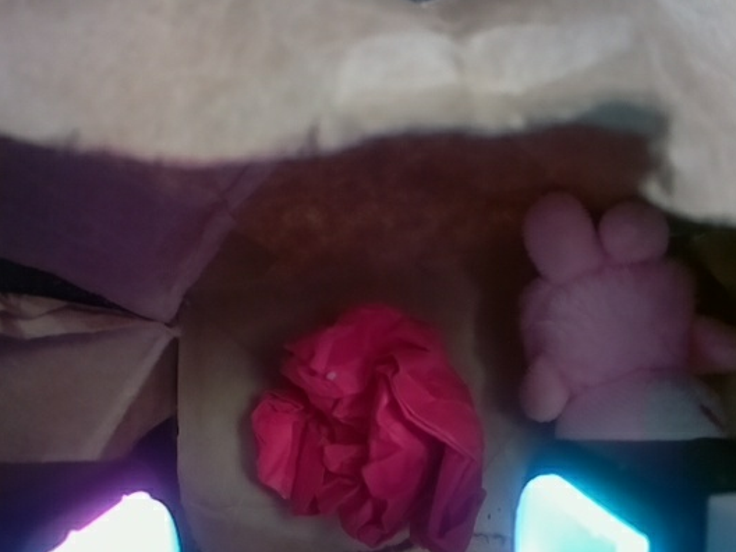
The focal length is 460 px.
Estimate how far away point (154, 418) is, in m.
0.14
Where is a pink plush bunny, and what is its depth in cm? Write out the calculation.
Location: (616, 340)
Edge pixels: (521, 315), (712, 320)
Size in pixels = √((712 - 521)² + (320 - 315)²) = 191 px
Real size ≈ 5.0 cm
Distance from the camera = focal length × real size / size in pixels = 460 × 5.0 / 191 = 12.0 cm
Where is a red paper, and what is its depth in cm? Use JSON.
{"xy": [381, 446], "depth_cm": 10.0}
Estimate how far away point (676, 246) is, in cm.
11.8
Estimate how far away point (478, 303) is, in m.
0.15
